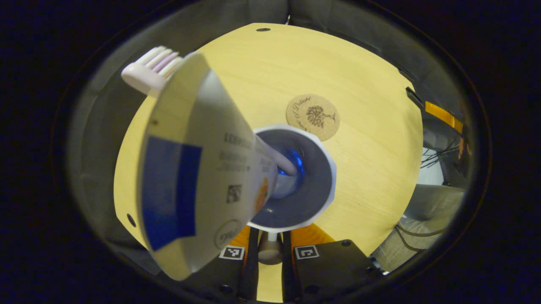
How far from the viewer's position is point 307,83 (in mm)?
268

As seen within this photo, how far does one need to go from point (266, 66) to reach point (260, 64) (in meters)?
0.019

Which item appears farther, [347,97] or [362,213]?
[347,97]

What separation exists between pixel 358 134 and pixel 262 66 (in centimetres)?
30.6

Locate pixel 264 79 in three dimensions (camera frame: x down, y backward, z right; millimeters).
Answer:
(-204, -276, -13)

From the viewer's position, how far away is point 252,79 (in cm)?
27.8

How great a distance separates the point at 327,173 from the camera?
93mm

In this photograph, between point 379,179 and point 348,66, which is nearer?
point 379,179

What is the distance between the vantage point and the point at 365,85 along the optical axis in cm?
26.2

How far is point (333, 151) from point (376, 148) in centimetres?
11.9

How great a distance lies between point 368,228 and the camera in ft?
0.678

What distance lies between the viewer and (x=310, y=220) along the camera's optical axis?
0.084 meters

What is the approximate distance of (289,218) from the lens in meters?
0.102

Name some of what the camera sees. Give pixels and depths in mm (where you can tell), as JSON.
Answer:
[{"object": "cup", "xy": [296, 177]}, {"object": "coaster", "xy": [312, 117], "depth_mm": 250}]

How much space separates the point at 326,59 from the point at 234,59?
0.275 metres

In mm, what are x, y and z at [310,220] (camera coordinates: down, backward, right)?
(54, -84, 29)

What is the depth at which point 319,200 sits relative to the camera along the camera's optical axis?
0.095 m

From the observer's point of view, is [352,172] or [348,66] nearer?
[352,172]
